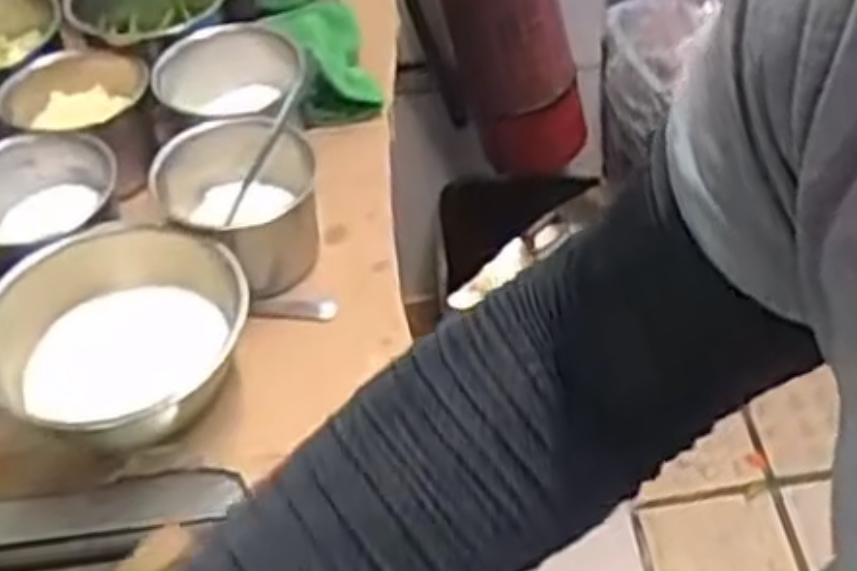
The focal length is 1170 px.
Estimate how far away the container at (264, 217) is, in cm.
86.3
